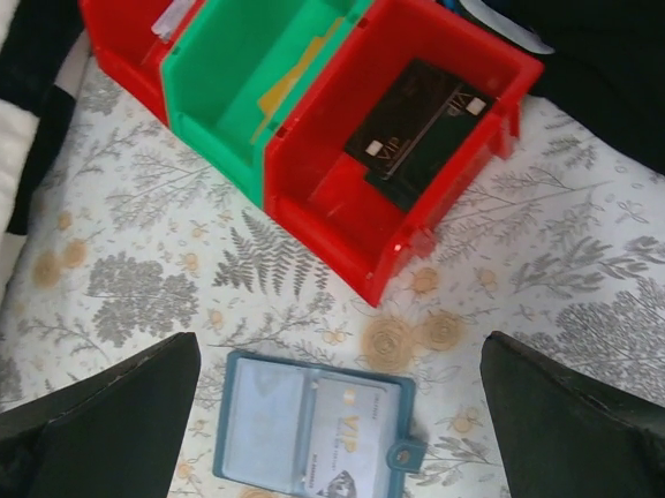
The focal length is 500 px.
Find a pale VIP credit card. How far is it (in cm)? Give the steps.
Location: (347, 446)
Edges: (310, 438), (385, 450)
Size in pixels = sqrt((385 - 310)^2 + (450 - 438)^2) = 76 px
True size ≈ 5.8 cm
Depth = focal length * true size / size in pixels = 500 * 5.8 / 76 = 38.2 cm
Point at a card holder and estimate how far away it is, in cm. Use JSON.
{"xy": [316, 444], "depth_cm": 37.5}
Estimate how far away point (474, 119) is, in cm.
35.6
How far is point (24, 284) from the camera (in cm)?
51.6
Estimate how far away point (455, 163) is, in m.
0.299
